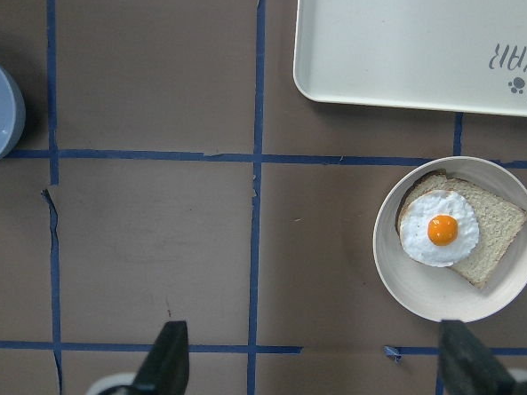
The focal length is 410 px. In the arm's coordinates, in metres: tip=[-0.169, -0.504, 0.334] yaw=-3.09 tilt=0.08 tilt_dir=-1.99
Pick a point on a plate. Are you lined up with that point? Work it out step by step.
Plate: pixel (392, 261)
Going straight down, the gripper lands at: (280, 218)
Error right in the image ~ 0.133 m
Error up in the image ~ -0.054 m
Image right, in the arm's axes = (cos(yaw), sin(yaw)) = (cos(-3.09), sin(-3.09)) = (-0.999, -0.052)
Image up, in the arm's axes = (-sin(yaw), cos(yaw)) = (0.052, -0.999)
Move = error right * image right + error up * image up = 0.133 * (-0.999, -0.052) + (-0.054) * (0.052, -0.999) = (-0.136, 0.047) m
Target = tip + move = (-0.169, -0.504) + (-0.136, 0.047) = (-0.305, -0.457) m
Distance to move = sqrt((-0.136)**2 + 0.047**2) = 0.144 m
Lined up (within 0.02 m)? 0.144 >= 0.02, so no
